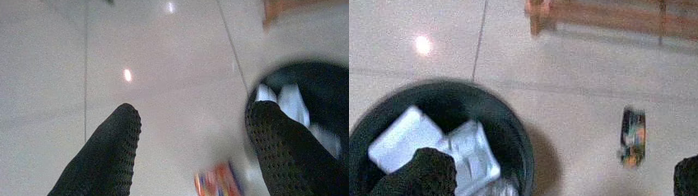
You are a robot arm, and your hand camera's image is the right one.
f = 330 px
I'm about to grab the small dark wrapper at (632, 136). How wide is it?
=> 5.0cm
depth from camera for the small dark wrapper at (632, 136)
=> 66.3cm
